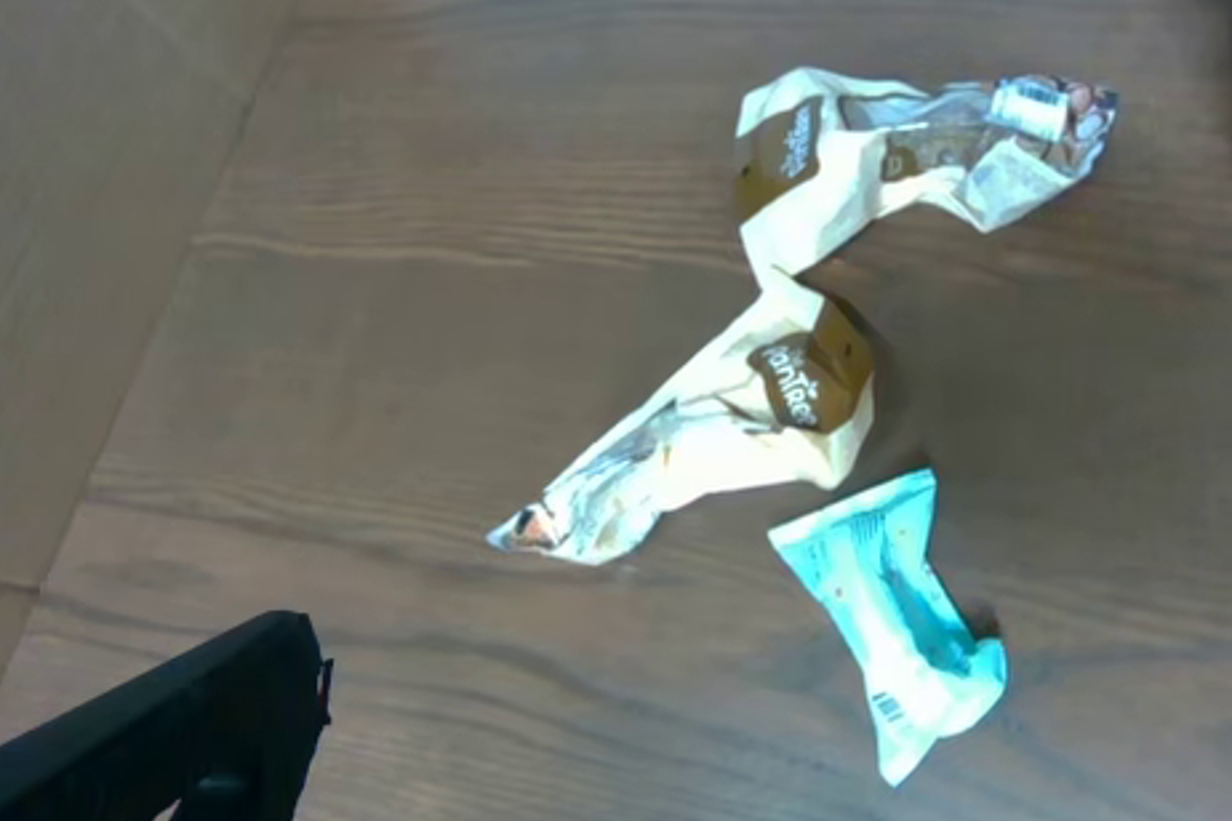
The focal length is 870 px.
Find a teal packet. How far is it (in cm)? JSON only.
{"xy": [900, 619], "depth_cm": 38.1}
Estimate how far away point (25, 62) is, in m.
0.536
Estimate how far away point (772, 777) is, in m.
0.413
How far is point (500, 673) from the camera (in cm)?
46.5
